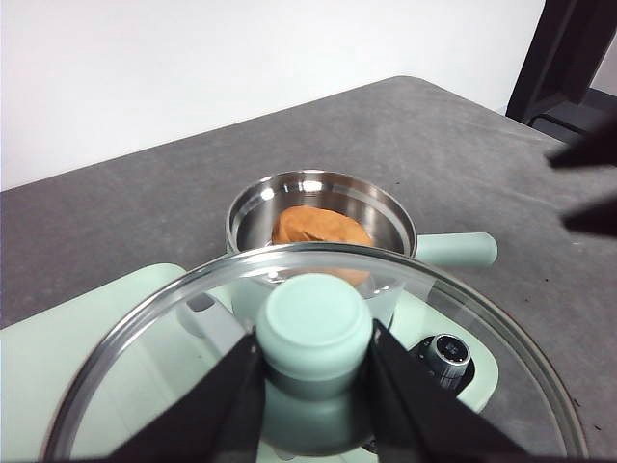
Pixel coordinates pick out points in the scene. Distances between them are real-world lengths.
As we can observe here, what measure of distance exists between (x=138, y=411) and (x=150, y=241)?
0.388 meters

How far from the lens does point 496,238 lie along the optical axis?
0.590m

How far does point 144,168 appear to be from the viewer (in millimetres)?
633

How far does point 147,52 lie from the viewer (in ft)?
1.951

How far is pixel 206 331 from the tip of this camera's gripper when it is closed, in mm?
69

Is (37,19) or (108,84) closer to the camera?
(37,19)

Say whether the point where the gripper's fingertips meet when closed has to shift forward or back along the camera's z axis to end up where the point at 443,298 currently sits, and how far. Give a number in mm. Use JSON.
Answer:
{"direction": "forward", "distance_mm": 46}

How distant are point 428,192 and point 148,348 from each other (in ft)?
1.820

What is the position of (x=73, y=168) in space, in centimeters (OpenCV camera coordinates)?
(-33.7, -8.8, 61.2)

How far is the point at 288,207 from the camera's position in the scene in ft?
1.319

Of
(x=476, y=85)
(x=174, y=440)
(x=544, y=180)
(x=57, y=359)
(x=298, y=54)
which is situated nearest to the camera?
(x=174, y=440)

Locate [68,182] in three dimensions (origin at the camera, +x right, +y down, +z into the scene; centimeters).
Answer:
(-33.2, -6.6, 59.2)

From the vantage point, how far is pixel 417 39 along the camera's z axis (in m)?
0.983

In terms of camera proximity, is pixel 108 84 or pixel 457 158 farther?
pixel 457 158

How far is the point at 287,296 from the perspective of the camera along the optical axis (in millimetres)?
110

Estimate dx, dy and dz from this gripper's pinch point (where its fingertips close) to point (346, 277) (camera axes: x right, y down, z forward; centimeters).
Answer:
(1.1, -1.2, 4.8)

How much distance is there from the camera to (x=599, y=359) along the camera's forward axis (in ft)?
1.490

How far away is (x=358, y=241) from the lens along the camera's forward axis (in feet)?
1.228

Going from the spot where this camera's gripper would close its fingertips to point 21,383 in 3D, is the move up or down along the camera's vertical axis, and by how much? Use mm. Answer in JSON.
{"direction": "down", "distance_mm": 72}

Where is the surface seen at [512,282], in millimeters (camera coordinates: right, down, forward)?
(237, 61, 531)

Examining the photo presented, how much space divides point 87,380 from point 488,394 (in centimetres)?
30.8

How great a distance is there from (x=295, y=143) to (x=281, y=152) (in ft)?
0.138

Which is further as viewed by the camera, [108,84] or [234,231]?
[108,84]

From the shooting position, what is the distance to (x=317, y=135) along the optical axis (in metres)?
0.756

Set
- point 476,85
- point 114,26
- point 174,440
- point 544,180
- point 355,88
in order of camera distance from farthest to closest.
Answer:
1. point 476,85
2. point 355,88
3. point 544,180
4. point 114,26
5. point 174,440

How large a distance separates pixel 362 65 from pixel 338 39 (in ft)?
0.318

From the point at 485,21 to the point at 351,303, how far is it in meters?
1.249
